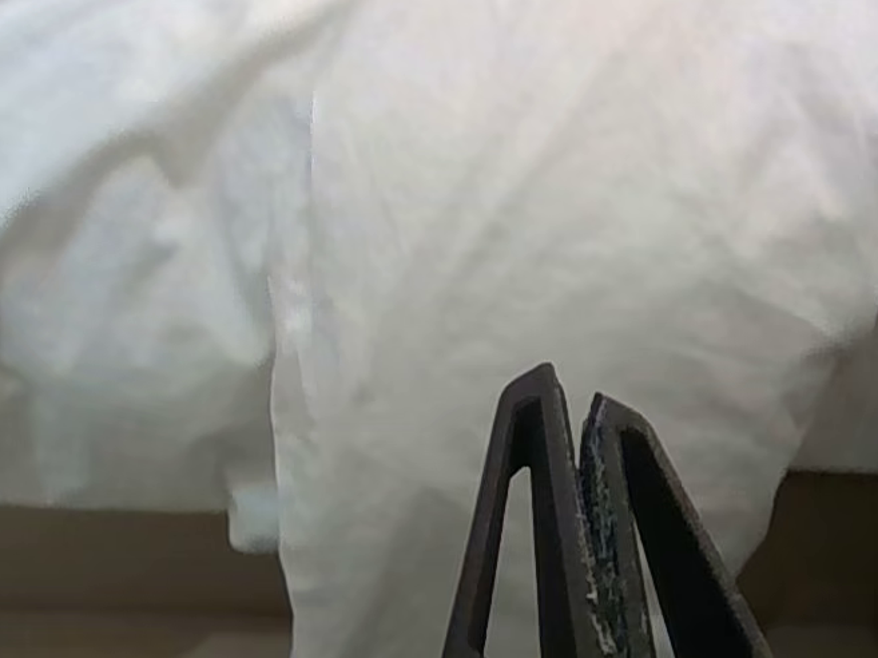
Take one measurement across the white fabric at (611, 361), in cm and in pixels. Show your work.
Real size ~ 28.2 cm
Endpoints: (275, 361), (833, 361)
Size in pixels = 833 - 275 = 558 px
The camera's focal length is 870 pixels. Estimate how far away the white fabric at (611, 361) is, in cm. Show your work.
Depth = focal length * real size / size in pixels = 870 * 28.2 / 558 = 44.0 cm
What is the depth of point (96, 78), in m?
0.437
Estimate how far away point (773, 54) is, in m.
0.434
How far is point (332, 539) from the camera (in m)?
0.446
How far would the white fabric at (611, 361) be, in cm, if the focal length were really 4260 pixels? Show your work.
Depth = focal length * real size / size in pixels = 4260 * 28.2 / 558 = 215.3 cm
